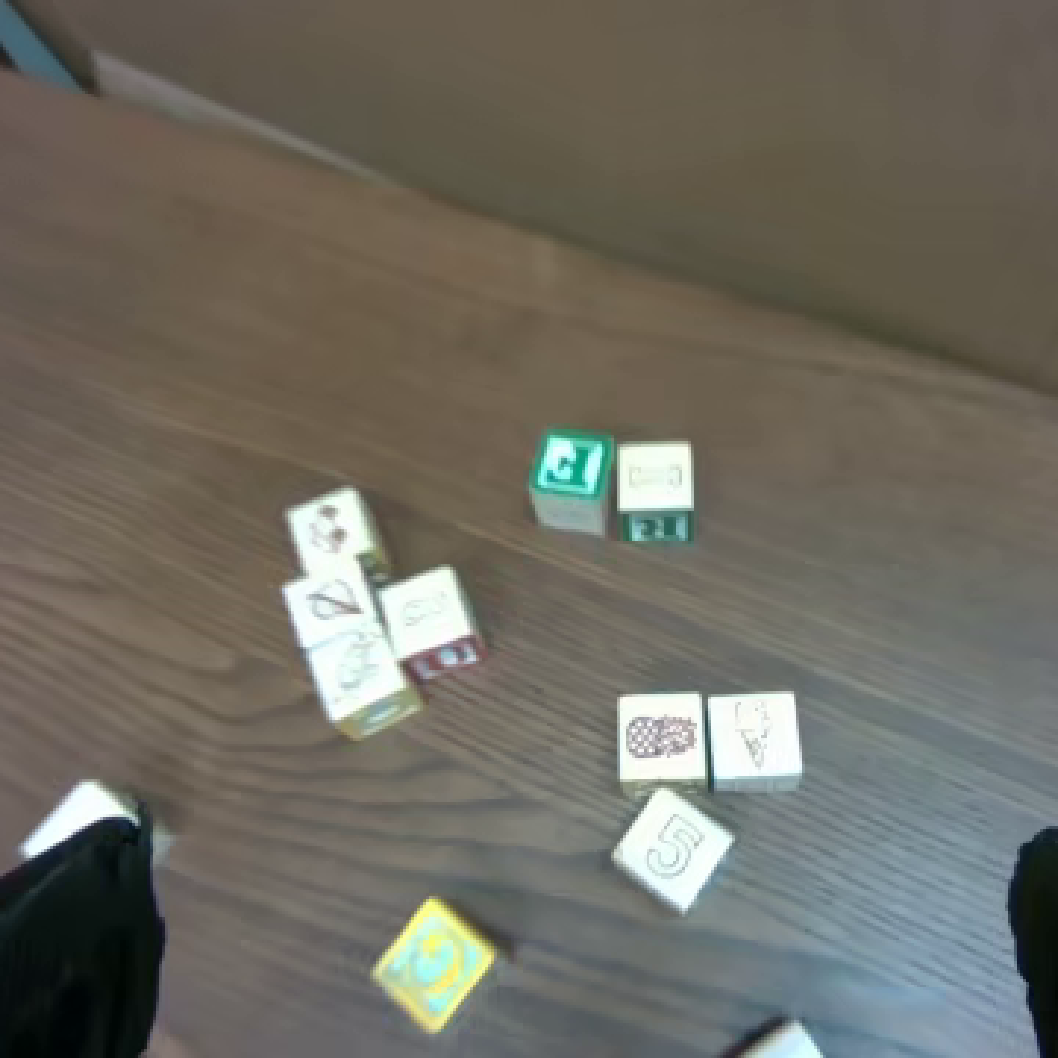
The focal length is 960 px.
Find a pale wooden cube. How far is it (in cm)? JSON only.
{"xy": [671, 847], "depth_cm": 31.6}
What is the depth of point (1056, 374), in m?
0.421
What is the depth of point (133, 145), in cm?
55.0
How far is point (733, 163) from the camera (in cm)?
41.6
